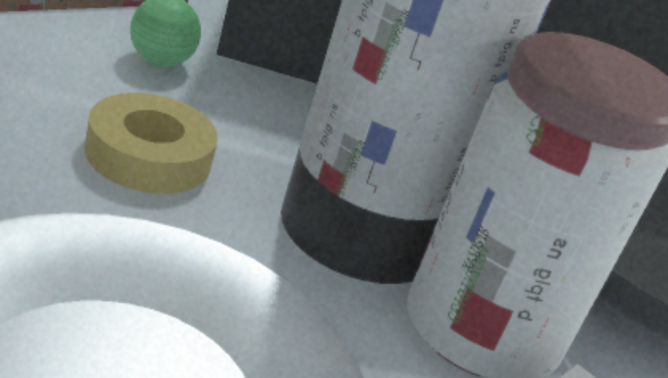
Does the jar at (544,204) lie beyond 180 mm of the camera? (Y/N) Y
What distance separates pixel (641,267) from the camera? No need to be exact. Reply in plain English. I'd estimate 569 mm.
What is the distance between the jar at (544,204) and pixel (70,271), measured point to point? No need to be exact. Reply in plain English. Straight line: 199 mm.
